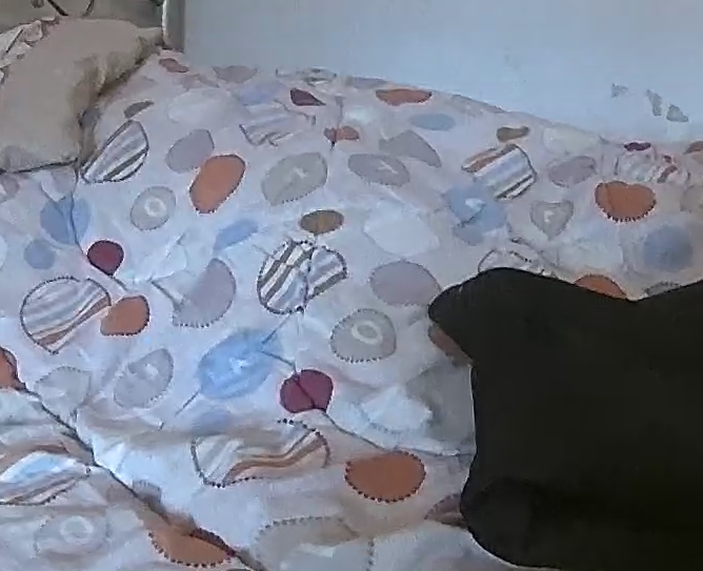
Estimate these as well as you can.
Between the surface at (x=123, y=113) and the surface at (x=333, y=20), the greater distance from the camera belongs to the surface at (x=333, y=20).
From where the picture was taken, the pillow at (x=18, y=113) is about 81.0 centimetres away.
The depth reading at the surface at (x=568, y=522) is 36.1 centimetres.
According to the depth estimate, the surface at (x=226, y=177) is 75.1 centimetres from the camera.
